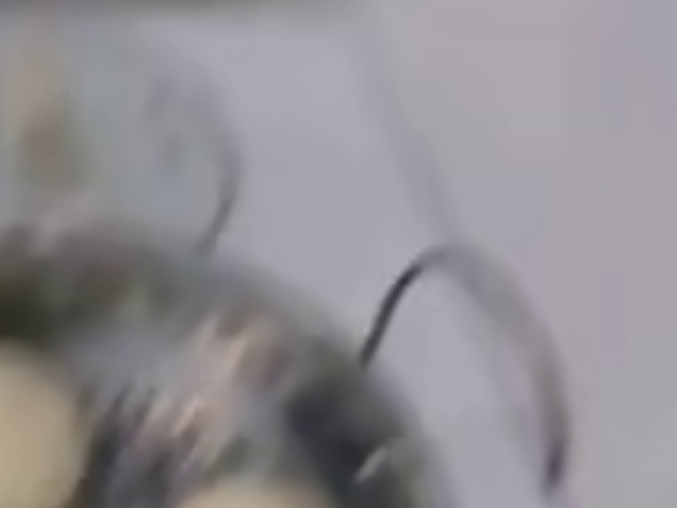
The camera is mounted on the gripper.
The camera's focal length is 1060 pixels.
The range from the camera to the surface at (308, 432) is 42.5cm.
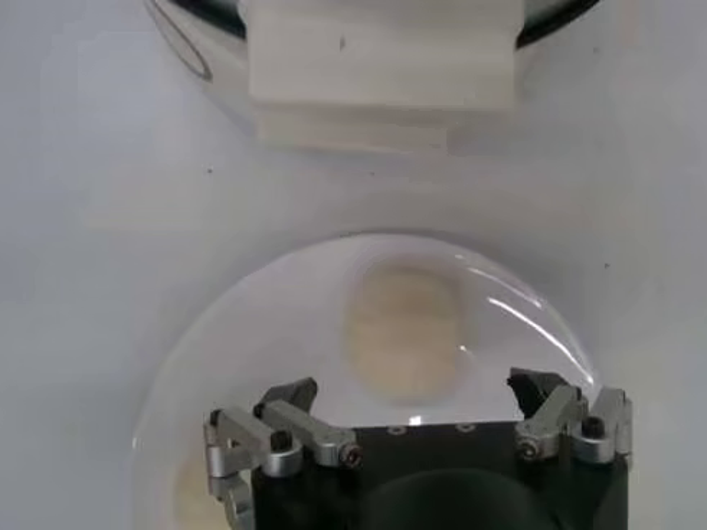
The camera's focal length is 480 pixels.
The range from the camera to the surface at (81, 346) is 31.8cm.
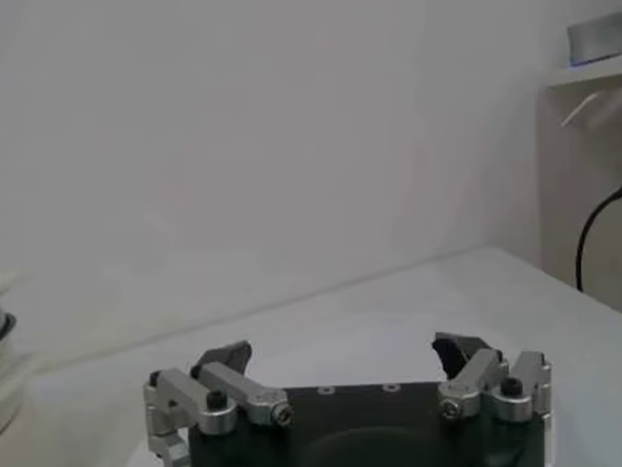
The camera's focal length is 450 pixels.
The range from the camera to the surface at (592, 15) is 61.1cm.
